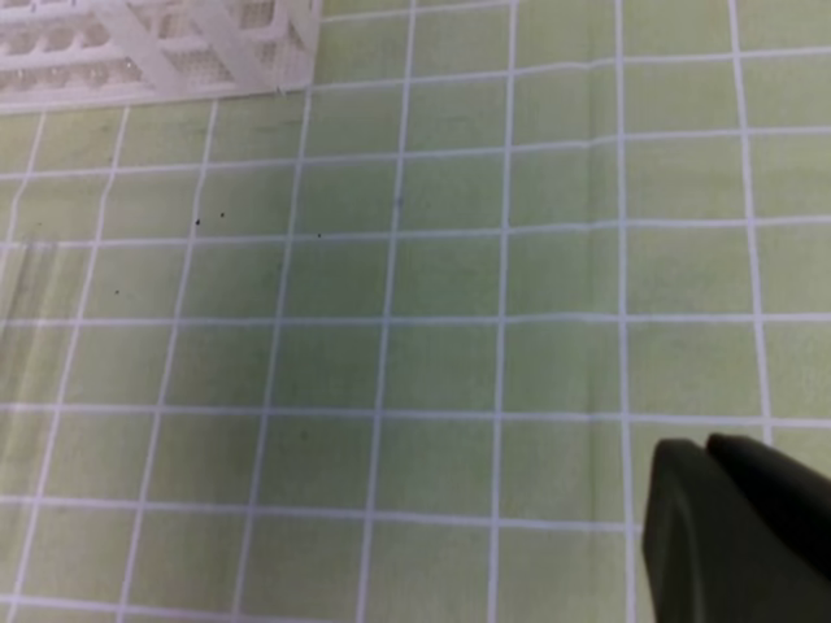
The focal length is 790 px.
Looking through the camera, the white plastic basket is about 36.7 cm away.
